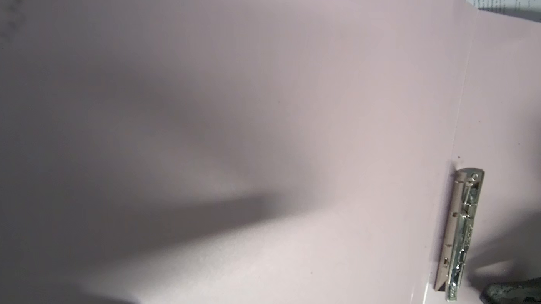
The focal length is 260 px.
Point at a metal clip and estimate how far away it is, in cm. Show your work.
Pixel: (469, 176)
Edges: (445, 291), (471, 168)
Apparent size = √((471 − 445)² + (291 − 168)²) = 126 px
Real size ≈ 9.6 cm
Distance = focal length × real size ÷ apparent size = 260 × 9.6 ÷ 126 = 19.8 cm
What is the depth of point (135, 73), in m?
0.081
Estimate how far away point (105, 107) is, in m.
0.079
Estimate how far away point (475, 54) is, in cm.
18.3
